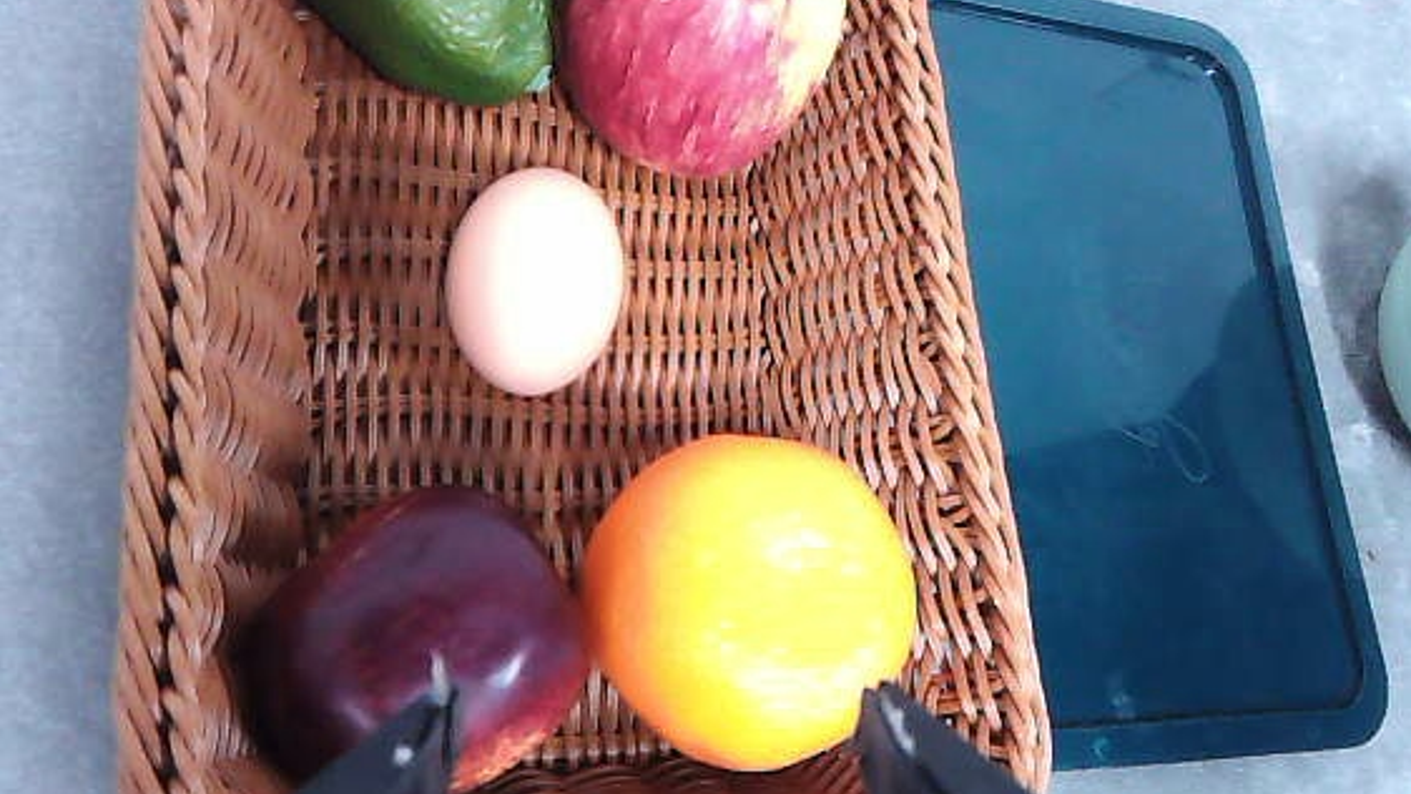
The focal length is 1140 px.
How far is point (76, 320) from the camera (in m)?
0.278
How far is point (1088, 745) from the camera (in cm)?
33.8
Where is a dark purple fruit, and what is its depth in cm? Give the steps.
Position in the image: (435, 574)
Endpoints: (283, 769), (542, 553)
Apparent size = sqrt((542 - 283)^2 + (769 - 553)^2) = 337 px
True size: about 6.4 cm
Distance from the camera = focal length * true size / apparent size = 1140 * 6.4 / 337 = 21.6 cm
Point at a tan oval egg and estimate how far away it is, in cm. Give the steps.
Position in the image: (536, 252)
Endpoints: (536, 169), (536, 393)
Apparent size = 393 - 169 = 224 px
True size: about 5.6 cm
Distance from the camera = focal length * true size / apparent size = 1140 * 5.6 / 224 = 28.5 cm
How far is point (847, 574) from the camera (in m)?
0.249
